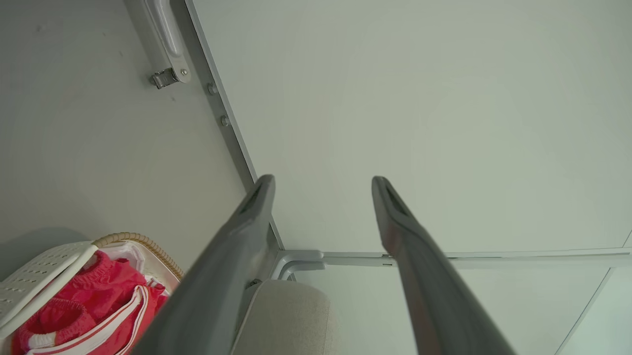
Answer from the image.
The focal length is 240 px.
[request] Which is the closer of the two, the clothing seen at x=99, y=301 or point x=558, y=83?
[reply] clothing seen at x=99, y=301
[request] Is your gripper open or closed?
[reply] It is open
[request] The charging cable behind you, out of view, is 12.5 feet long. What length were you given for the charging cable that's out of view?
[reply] The charging cable is 12.5 feet long.
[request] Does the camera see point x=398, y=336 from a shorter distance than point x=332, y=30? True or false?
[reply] false
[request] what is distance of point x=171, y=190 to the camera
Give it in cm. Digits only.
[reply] 54.0
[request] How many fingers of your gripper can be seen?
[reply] Two
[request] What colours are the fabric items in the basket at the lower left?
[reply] Red and white
